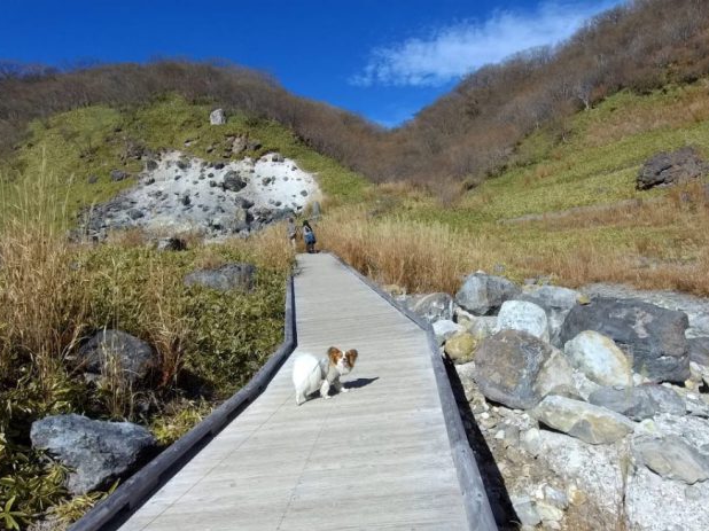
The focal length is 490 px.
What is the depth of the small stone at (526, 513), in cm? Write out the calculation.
Edges: (520, 496), (534, 526)
True size ~ 22.2 cm
Size in pixels = sqrt((534 - 520)**2 + (526 - 496)**2) = 33 px
Depth = focal length * true size / size in pixels = 490 * 22.2 / 33 = 329.6 cm
